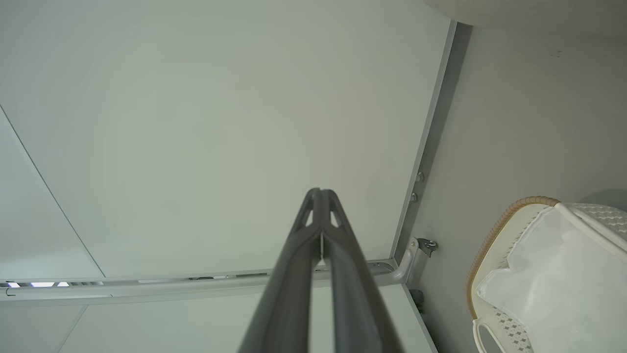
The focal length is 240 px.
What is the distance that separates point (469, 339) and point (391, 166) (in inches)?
21.34

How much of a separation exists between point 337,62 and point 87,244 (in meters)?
1.05

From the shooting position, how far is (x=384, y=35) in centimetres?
59.9

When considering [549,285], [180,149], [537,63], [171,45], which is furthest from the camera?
[180,149]

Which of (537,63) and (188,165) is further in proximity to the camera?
(188,165)

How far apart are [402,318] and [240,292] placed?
578 millimetres

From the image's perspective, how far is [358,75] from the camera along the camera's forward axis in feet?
2.11

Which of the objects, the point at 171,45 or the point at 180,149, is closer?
the point at 171,45

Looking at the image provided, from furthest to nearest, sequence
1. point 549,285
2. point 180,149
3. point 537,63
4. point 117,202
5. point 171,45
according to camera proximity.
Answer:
point 117,202 → point 180,149 → point 171,45 → point 537,63 → point 549,285

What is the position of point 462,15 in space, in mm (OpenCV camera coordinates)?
(223, -238, 347)

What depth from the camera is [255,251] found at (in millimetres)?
927

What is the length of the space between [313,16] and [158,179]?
0.63 metres

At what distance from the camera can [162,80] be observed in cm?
59.8

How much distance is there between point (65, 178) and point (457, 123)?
117.5 centimetres

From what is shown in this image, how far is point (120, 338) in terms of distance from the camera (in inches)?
28.87

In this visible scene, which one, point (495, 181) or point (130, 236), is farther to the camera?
point (130, 236)

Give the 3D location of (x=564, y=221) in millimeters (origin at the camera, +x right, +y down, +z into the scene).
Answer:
(386, 71, 352)

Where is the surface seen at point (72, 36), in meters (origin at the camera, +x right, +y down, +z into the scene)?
(-0.555, -0.324, 0.526)

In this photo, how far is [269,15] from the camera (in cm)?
56.1

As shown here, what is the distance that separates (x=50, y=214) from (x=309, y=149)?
2.823 feet

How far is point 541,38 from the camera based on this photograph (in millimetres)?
447

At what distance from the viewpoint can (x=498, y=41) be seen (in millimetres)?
548

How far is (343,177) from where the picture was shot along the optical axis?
0.80 m
